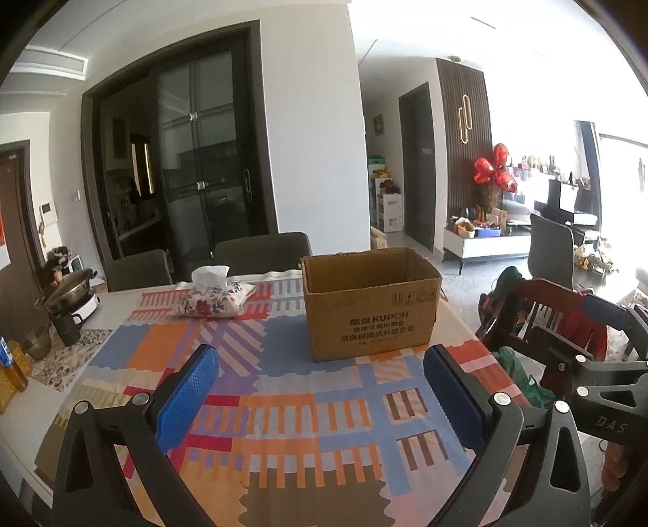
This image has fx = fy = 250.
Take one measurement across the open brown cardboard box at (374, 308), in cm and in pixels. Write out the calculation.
True size ≈ 20.4 cm
Edges: (368, 250), (380, 353)
Size in the image = √((380 - 368)² + (353 - 250)²) = 104 px
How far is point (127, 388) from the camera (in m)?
0.353
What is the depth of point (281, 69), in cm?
110.1
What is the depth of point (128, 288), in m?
0.855
